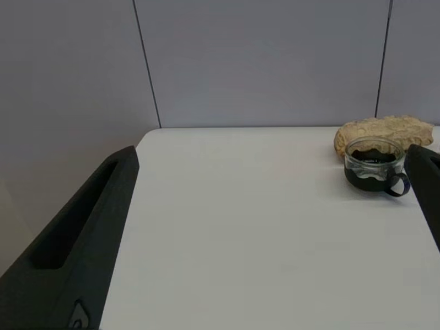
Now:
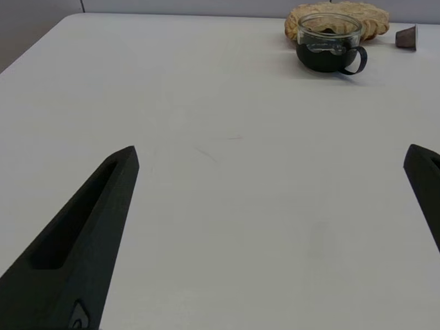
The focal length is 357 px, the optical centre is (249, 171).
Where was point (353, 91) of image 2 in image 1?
[398, 214]
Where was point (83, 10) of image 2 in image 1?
[160, 125]
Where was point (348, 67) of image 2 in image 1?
[393, 187]
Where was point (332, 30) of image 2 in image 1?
[378, 149]
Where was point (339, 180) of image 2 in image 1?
[384, 321]
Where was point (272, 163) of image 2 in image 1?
[322, 299]
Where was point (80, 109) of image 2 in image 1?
[161, 236]
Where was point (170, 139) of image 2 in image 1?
[234, 270]
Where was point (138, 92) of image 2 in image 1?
[207, 217]
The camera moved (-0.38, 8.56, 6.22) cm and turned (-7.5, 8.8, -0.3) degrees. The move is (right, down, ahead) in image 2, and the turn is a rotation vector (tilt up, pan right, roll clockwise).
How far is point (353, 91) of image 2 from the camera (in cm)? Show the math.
Match in image 1: (398, 214)
Lens distortion: small
Corrected for the turn = (398, 214) rotated by (7.5, -8.8, 0.3) degrees = (336, 167)
Disparity in y = 167 - 91 = 76 px
Pixels from centre = 167 - 171 = -4 px
Depth = (focal length · move down - pixels from centre · move ahead) / disparity = (357 · 8.56 - (-4) · 6.22) / 76 = (3055.92 - (-24.88)) / 76 = 3080.8 / 76 = 40.5 cm
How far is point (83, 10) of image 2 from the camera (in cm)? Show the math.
Match in image 1: (160, 125)
Lens distortion: small
Corrected for the turn = (160, 125) rotated by (7.5, -8.8, 0.3) degrees = (96, 72)
Disparity in y = 72 - 10 = 62 px
Pixels from centre = 72 - 171 = -99 px
Depth = (focal length · move down - pixels from centre · move ahead) / disparity = (357 · 8.56 - (-99) · 6.22) / 62 = (3055.92 - (-615.78)) / 62 = 3671.7 / 62 = 59.2 cm
